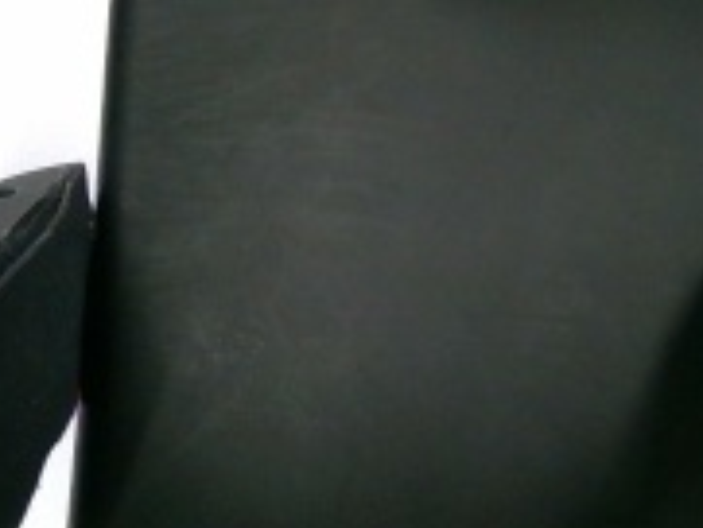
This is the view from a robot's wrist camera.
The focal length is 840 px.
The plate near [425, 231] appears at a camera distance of 0.09 meters.
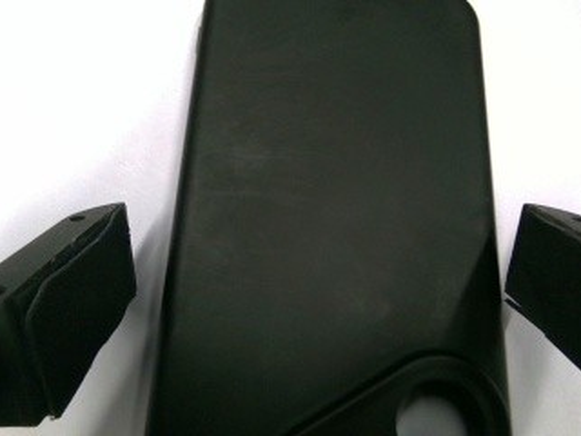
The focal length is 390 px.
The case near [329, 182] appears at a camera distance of 0.09 meters.
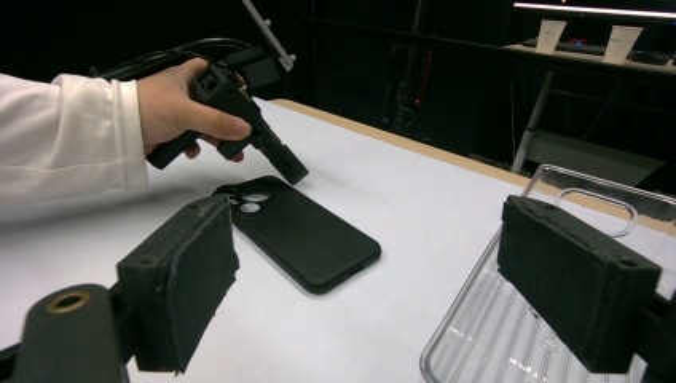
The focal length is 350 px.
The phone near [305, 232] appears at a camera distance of 0.29 meters.
